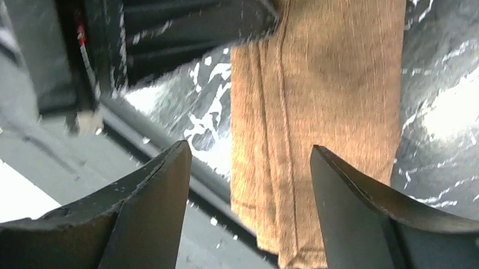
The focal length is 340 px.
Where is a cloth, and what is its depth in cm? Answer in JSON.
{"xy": [318, 83], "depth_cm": 16.5}
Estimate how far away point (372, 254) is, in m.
0.07
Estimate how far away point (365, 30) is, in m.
0.15
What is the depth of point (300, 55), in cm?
16.2
